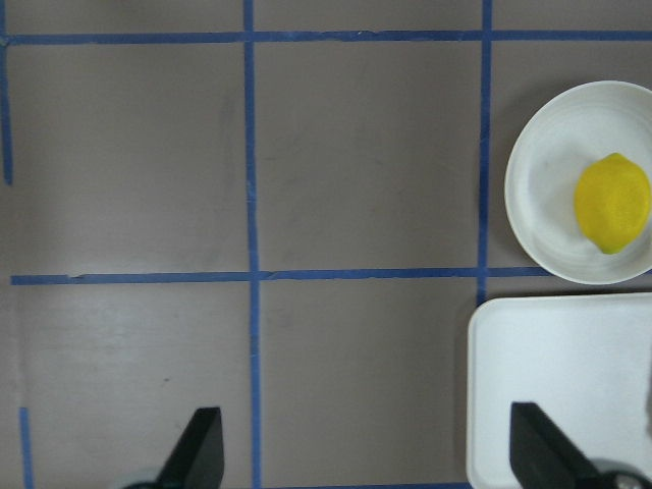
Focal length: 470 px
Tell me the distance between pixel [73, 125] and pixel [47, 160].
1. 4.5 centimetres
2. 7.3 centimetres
1.
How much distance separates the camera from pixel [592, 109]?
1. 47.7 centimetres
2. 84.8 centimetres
1.
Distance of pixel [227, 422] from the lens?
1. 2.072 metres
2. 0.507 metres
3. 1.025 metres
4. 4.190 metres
2.
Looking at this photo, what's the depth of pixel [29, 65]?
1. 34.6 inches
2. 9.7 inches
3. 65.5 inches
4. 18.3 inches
4.
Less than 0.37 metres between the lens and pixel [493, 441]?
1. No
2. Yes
1.
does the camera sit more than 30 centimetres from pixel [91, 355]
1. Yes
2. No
1.
